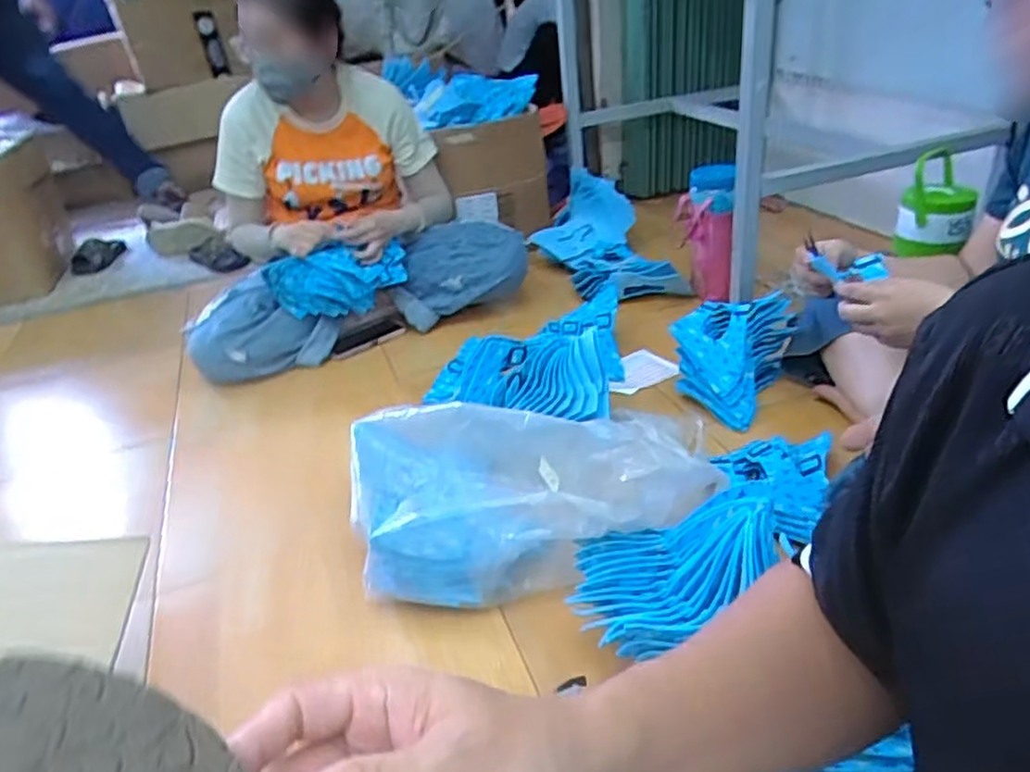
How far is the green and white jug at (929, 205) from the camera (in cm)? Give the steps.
Opposite edges: (935, 149), (935, 255)
True size ≈ 18.4 cm
Size in the image = 255 - 149 = 106 px
Focal length ≈ 720 px
Depth = focal length * true size / size in the image = 720 * 18.4 / 106 = 125.0 cm
